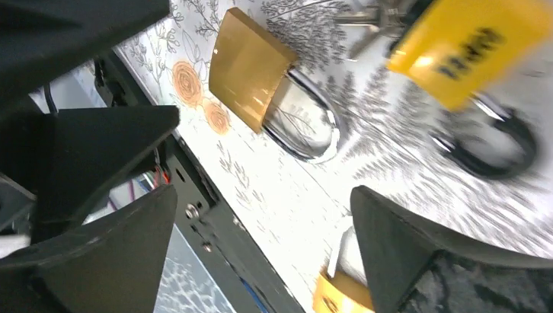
<question>What distance is the yellow padlock at (473, 32) from the camera at (cm)? Return JSON.</question>
<answer>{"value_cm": 11.1}</answer>
<question>distance between the yellow padlock at (473, 32) and the spot at (43, 163) (cm)? Return JSON.</question>
<answer>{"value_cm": 21.1}</answer>
<question>Could you figure out which of the spot at (450, 62) and the spot at (203, 167) is farther away? Return JSON.</question>
<answer>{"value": "spot at (203, 167)"}</answer>
<question>Estimate the distance between the camera and the spot at (346, 285). Use cm. Return JSON.</question>
<answer>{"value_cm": 23.5}</answer>
<question>From this vantage point, how far off is the spot at (319, 164) (cm)? Return JSON.</question>
<answer>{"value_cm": 21.7}</answer>
